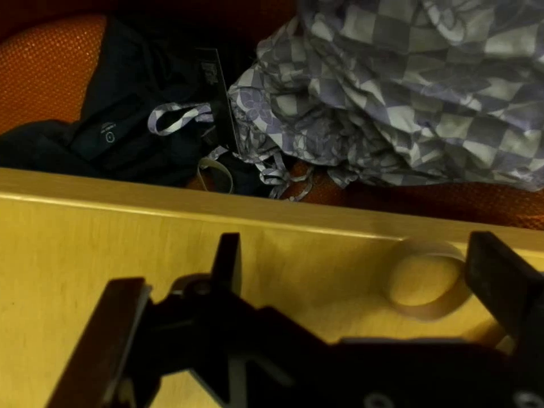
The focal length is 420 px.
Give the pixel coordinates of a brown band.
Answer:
(438, 310)

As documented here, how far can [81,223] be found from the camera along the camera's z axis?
0.593 feet

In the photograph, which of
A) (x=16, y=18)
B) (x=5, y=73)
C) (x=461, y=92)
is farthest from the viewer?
(x=5, y=73)

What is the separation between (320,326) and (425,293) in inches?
2.13

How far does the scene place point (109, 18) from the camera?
39.0cm

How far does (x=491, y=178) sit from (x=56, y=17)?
16.86 inches

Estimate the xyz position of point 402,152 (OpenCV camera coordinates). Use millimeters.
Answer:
(71, -28, 223)

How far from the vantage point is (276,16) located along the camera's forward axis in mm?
329

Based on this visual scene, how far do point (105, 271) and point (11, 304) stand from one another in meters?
0.048

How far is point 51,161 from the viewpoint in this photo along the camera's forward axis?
1.421ft

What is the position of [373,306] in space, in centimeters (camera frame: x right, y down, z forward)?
(5.0, 5.0, 20.4)

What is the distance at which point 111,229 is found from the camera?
18.2 centimetres

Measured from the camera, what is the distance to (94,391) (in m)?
0.077

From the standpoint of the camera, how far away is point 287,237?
0.614 feet

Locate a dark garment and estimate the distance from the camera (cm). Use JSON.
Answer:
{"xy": [118, 141], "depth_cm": 42.5}

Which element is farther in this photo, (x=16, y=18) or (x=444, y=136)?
(x=16, y=18)

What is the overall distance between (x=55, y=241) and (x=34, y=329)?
50 mm

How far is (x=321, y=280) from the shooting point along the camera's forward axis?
0.197 metres

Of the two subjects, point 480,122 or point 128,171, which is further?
point 128,171
